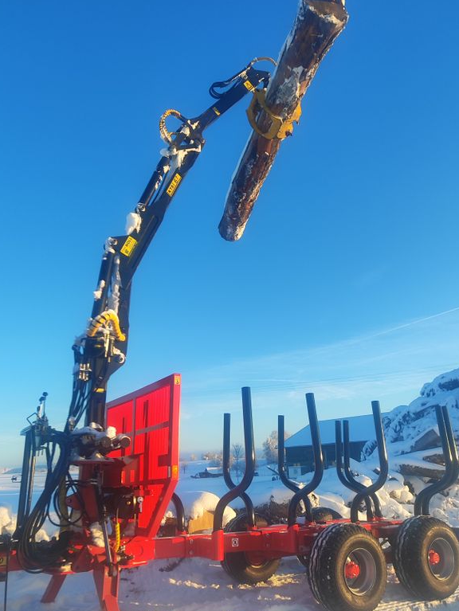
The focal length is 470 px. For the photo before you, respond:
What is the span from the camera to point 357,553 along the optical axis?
5.33 metres

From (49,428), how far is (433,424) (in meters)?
14.6

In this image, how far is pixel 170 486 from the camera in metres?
4.25

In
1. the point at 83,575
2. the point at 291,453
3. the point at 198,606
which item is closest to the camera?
the point at 198,606

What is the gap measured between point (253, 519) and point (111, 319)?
11.1 ft

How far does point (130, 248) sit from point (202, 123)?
2.16m

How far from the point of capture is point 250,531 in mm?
5633

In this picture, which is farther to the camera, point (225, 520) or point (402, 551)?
point (225, 520)

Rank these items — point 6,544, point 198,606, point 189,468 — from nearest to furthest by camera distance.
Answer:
point 6,544, point 198,606, point 189,468

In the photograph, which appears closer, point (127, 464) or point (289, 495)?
point (127, 464)

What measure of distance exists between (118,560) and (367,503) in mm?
4602

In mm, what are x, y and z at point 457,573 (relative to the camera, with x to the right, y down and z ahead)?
(2869, 3377, 5779)

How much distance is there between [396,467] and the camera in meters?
14.0

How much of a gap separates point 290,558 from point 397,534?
2.68 meters

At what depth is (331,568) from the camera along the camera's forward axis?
4.90 meters

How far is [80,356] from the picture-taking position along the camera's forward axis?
17.5 feet

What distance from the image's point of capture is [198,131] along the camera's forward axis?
6705mm

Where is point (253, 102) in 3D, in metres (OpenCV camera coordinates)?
(0.22, -1.90, 4.51)

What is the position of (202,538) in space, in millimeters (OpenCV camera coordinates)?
(-292, 2463, 4932)

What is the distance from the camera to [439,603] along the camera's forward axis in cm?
539

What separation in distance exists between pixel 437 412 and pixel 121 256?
5828 mm

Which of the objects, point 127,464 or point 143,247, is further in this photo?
point 143,247

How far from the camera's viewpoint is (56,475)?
465 cm
